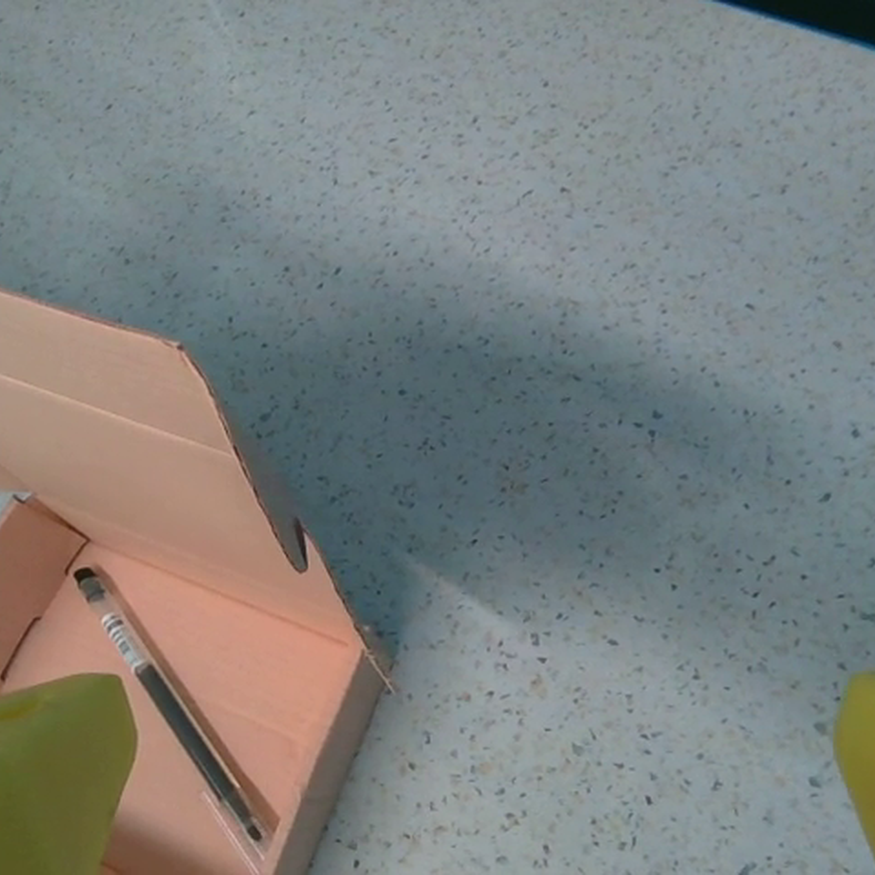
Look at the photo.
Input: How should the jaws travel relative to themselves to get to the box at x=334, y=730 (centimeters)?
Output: 4.5 left / 10.9 down / 9.4 forward
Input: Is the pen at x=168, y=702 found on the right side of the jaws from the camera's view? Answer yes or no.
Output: no
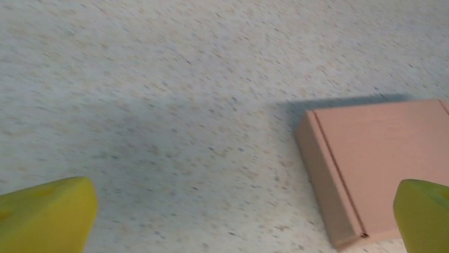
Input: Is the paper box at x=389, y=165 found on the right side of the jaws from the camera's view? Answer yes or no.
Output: yes
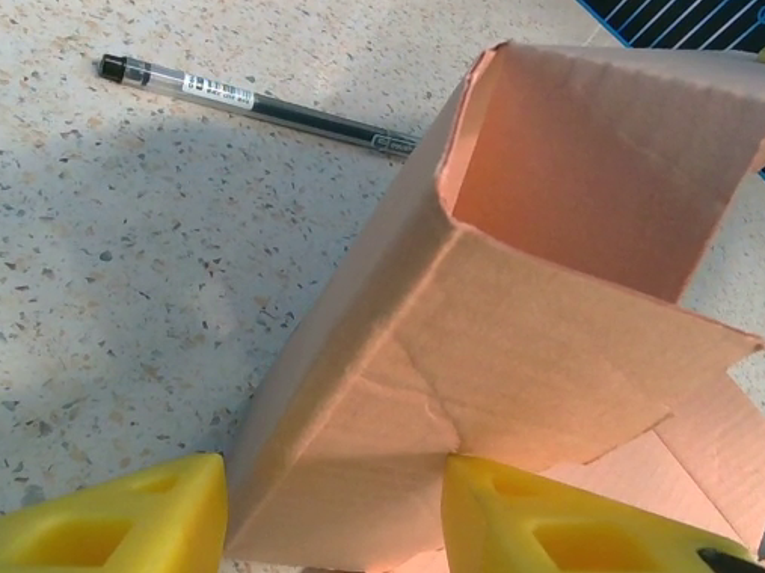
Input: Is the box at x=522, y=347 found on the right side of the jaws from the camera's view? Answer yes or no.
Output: yes
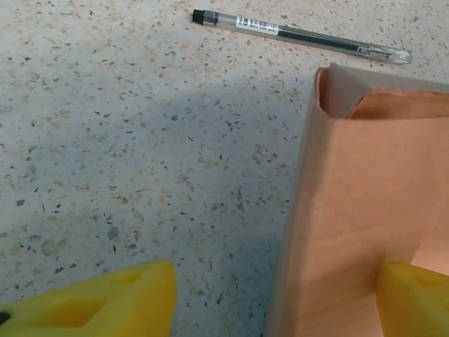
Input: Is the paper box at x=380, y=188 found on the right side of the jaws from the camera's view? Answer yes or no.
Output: yes
